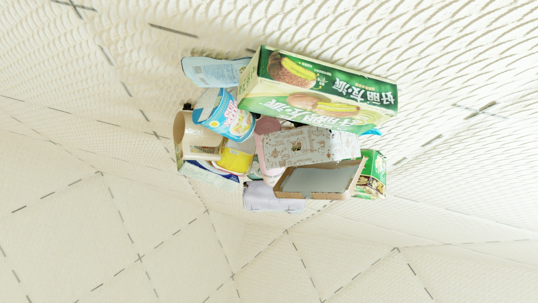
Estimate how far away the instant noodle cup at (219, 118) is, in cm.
81.1
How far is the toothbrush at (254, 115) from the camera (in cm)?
90.6
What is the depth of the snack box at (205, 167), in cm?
112.0
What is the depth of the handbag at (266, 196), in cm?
124.0
